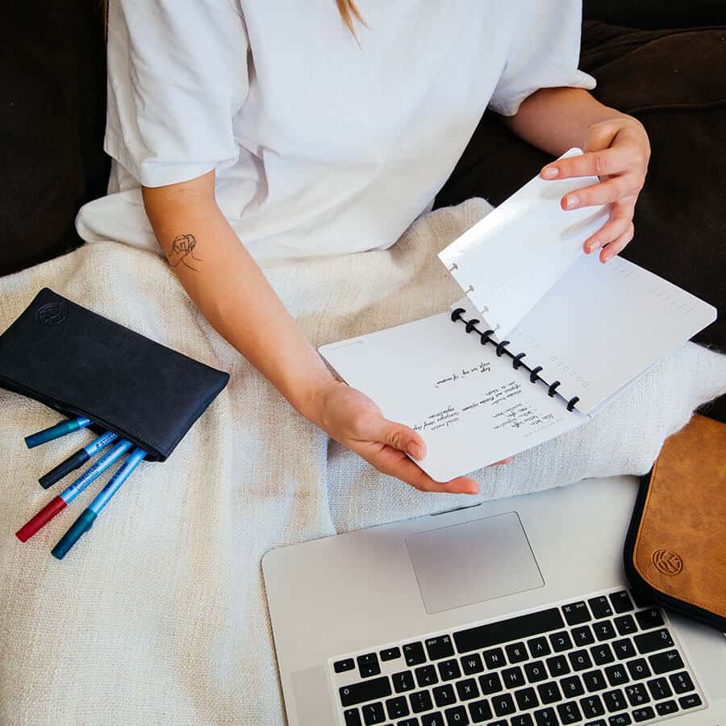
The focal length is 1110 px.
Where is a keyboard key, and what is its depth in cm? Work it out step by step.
Position in the image: (508, 631)
Opposite edges: (455, 642), (561, 616)
Size in the image = sqrt((561 - 455)**2 + (642 - 616)**2) = 109 px
Real size ~ 9.3 cm
Depth = focal length * real size / size in the image = 1110 * 9.3 / 109 = 94.7 cm
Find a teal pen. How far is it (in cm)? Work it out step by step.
Position in the image: (98, 504)
Opposite edges: (55, 557), (143, 449)
Size in the image = sqrt((143 - 55)**2 + (557 - 449)**2) = 139 px
Real size ~ 11.0 cm
Depth = focal length * real size / size in the image = 1110 * 11.0 / 139 = 87.8 cm
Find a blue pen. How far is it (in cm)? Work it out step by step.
Position in the image: (72, 491)
Opposite edges: (18, 538), (130, 441)
Size in the image = sqrt((130 - 18)**2 + (538 - 441)**2) = 148 px
Real size ~ 11.9 cm
Depth = focal length * real size / size in the image = 1110 * 11.9 / 148 = 89.2 cm
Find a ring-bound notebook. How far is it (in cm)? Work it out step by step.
Position in the image: (519, 336)
Opposite edges: (384, 410), (674, 243)
Size in the image = sqrt((674 - 384)**2 + (410 - 243)**2) = 335 px
Real size ~ 29.0 cm
Depth = focal length * real size / size in the image = 1110 * 29.0 / 335 = 96.1 cm
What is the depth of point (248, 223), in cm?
107.9
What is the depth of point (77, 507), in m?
0.898
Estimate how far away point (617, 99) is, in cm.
121.3
